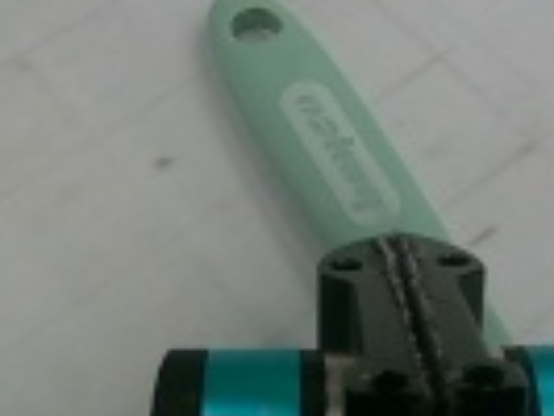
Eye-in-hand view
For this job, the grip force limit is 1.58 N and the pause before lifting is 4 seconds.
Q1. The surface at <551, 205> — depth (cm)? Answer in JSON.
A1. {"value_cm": 12.1}

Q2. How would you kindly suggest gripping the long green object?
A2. Firmly, across its narrow sides.

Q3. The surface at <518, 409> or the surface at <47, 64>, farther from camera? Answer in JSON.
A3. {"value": "surface at <47, 64>"}

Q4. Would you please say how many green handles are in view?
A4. There is one green handle in view.

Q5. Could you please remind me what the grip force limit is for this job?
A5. The grip force limit is 1.58 N.

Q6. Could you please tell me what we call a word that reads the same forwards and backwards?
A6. A word that reads the same in both directions is called a palindrome.

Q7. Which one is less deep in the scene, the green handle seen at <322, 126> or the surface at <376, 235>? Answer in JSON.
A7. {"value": "surface at <376, 235>"}

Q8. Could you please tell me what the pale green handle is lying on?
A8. The handle is lying on a whitish surface with faint lines and dark marks.

